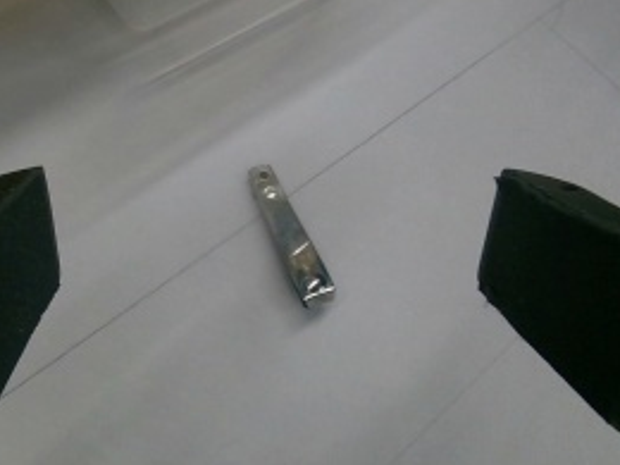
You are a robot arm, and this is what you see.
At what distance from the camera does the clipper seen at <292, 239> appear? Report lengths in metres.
0.187 metres.

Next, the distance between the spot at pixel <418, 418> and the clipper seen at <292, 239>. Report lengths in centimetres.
7.4 centimetres.

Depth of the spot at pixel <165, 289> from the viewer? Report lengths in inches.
6.8 inches.

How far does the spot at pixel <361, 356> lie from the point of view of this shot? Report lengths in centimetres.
18.1 centimetres.

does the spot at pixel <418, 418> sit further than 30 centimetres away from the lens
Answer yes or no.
No.

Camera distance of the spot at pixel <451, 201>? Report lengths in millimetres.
215 millimetres.

